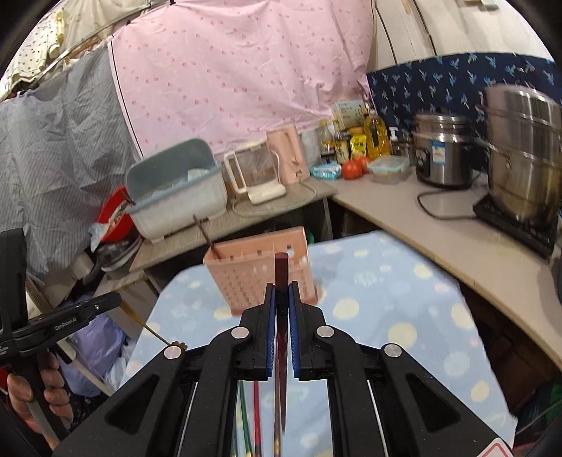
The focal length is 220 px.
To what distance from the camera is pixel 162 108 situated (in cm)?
73.6

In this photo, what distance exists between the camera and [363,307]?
0.37 meters

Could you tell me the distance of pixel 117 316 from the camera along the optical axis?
73.9 cm

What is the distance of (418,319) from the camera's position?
30.7 cm

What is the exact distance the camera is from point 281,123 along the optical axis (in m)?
0.97

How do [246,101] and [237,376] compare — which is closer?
[237,376]

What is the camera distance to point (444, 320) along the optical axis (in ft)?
0.93

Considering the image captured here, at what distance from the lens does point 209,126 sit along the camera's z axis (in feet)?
2.80

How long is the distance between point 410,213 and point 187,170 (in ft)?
2.85

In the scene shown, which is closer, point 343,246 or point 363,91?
point 343,246

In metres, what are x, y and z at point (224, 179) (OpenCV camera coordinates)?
(-0.227, -0.223, 0.813)

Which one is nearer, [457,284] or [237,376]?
[237,376]

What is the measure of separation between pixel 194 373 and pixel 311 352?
0.04 m

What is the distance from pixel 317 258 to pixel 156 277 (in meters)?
0.61

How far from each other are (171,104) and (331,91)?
824 mm

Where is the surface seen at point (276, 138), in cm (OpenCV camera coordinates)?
(-2.4, -39.4, 81.3)

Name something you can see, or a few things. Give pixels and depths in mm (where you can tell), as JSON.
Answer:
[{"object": "thin chopstick", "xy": [148, 327]}, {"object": "dark red chopstick", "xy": [282, 267], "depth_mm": 112}, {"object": "pink slotted utensil holder", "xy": [253, 278], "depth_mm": 377}]

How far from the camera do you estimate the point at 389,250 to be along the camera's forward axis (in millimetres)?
489
